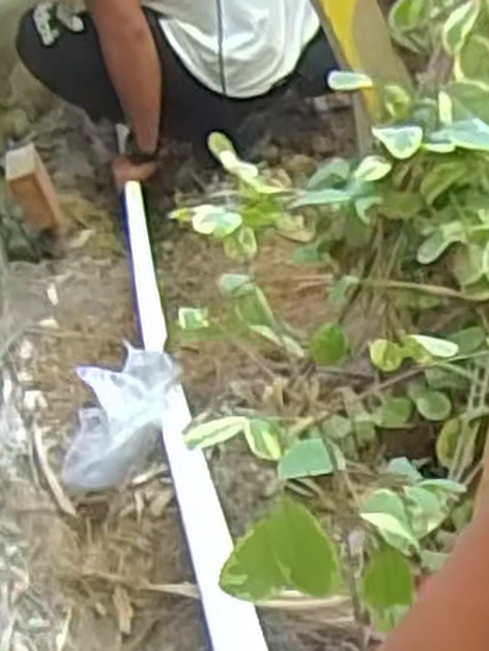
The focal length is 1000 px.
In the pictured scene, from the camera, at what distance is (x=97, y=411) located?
915mm

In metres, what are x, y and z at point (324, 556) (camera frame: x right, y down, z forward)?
(0.037, 0.107, 0.452)

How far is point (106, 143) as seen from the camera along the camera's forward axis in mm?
2572

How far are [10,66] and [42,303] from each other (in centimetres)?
96.7

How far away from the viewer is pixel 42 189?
6.310 feet

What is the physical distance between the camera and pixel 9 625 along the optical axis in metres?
0.699

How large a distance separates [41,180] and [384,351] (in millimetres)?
1228

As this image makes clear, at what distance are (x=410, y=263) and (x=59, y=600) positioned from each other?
39.3 centimetres

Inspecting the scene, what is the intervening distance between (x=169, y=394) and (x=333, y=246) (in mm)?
206

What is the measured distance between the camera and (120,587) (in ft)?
2.687

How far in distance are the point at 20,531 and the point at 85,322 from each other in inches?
25.89

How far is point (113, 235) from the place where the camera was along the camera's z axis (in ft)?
6.815

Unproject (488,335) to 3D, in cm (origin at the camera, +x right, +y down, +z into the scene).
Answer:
(18.9, 0.9, 77.4)

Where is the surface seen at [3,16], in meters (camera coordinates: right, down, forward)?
(-0.514, -0.649, 2.329)

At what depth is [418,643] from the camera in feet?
1.264

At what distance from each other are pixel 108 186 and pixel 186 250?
362 millimetres

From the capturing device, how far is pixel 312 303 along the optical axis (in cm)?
146.5

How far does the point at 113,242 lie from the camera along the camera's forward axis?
2.049 meters
